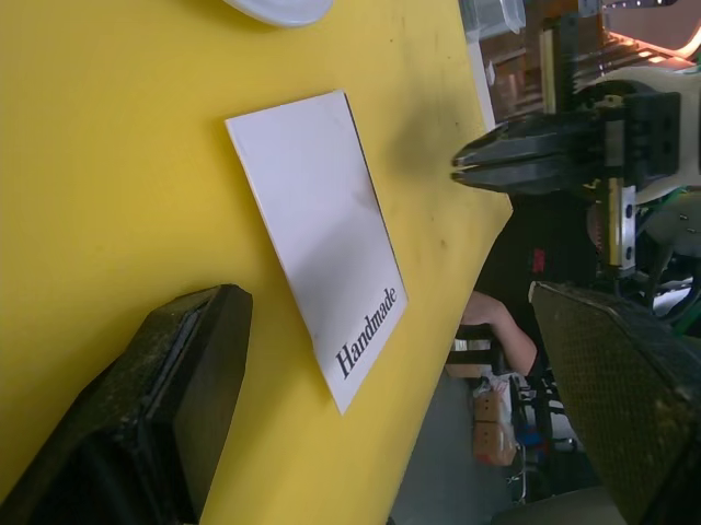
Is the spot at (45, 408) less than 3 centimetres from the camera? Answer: nope
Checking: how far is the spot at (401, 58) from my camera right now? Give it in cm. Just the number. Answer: 20.9
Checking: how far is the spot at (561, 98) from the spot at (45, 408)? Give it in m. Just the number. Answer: 0.214
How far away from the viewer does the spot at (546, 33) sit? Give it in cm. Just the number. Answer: 18.7
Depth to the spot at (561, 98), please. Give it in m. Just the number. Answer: 0.193
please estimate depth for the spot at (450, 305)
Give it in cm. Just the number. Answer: 23.4
